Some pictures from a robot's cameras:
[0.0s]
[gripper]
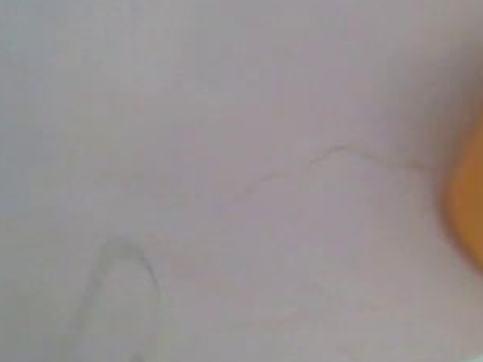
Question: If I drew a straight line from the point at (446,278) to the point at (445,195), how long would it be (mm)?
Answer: 53 millimetres

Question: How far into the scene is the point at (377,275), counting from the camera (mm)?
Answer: 289 millimetres

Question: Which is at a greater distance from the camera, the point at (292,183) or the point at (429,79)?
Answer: the point at (429,79)

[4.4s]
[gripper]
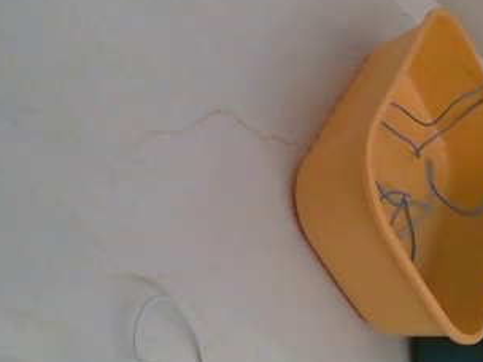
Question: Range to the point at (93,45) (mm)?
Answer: 298 millimetres

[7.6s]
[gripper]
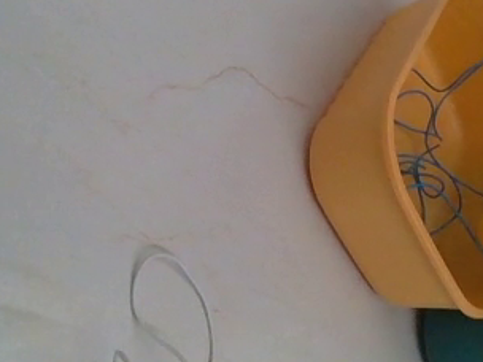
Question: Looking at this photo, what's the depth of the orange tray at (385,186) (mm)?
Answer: 320 millimetres

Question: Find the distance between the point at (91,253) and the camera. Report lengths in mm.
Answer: 252 millimetres

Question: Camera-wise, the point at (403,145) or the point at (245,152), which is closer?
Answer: the point at (245,152)

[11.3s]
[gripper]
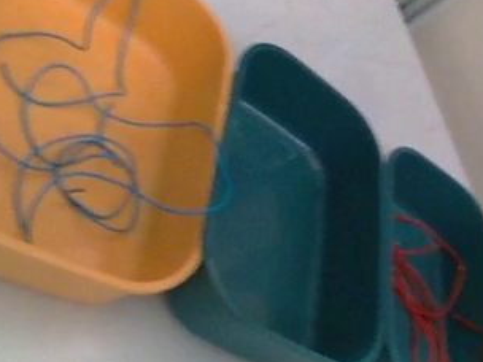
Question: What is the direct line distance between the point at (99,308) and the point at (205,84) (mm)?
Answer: 178 millimetres

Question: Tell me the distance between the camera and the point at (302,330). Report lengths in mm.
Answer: 476 millimetres

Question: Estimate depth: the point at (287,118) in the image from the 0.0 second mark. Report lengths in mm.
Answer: 324 millimetres

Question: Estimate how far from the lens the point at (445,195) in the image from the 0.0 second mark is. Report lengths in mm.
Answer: 337 millimetres

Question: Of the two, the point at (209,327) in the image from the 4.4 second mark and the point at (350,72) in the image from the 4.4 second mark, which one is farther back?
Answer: the point at (350,72) in the image from the 4.4 second mark

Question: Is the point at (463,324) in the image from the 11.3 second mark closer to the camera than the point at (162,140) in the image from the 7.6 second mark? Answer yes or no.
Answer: no

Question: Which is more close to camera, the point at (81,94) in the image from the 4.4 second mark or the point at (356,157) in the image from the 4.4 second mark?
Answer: the point at (81,94) in the image from the 4.4 second mark

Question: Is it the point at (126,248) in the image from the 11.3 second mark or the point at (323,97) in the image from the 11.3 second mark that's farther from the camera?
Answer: the point at (323,97) in the image from the 11.3 second mark

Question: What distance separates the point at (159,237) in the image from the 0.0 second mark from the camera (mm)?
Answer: 257 millimetres

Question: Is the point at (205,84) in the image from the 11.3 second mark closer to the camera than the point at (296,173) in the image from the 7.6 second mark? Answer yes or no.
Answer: no

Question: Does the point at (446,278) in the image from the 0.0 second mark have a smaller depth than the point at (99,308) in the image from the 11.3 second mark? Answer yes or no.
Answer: yes

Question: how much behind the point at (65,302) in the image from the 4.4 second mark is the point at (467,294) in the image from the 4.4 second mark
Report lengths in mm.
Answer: 158 millimetres

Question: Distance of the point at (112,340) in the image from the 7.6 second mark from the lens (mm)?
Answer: 251 millimetres

